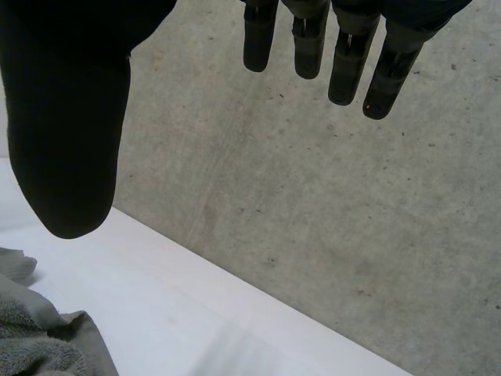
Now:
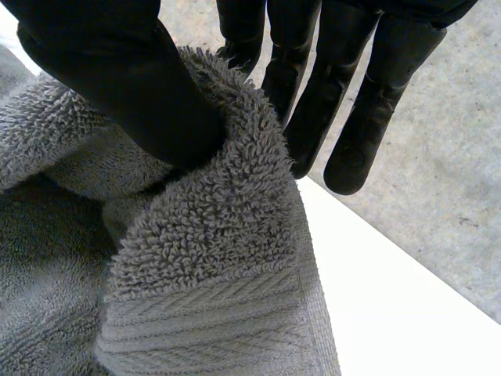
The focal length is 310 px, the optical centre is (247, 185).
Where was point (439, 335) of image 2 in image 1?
out of view
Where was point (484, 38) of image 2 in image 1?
[338, 163]
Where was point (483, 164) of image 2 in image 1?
[361, 249]
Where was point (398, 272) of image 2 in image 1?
[320, 351]
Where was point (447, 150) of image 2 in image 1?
[335, 242]
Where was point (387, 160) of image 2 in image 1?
[295, 254]
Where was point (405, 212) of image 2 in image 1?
[318, 294]
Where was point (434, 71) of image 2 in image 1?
[312, 186]
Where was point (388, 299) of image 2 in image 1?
out of view
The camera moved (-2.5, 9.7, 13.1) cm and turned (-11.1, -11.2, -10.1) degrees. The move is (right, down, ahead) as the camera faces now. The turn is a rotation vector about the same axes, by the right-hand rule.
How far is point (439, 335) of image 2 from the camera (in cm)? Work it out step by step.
Match in image 1: out of view, so can't triangulate
Depth by eye ≈ 38.1 cm
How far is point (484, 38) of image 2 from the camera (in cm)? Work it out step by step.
Match in image 1: (338, 163)
Lens distortion: small
With the camera's turn undone = (338, 163) rotated by (11.1, 11.2, 10.1) degrees = (421, 121)
Shift in y = 121 - 38 = 83 px
Pixels from centre = 121 - 185 = -64 px
Depth = (focal length * move down - pixels from centre * move ahead) / shift = (310 * 9.7 - (-64) * 13.1) / 83 = (3007 - (-838.4)) / 83 = 3845.4 / 83 = 46.3 cm
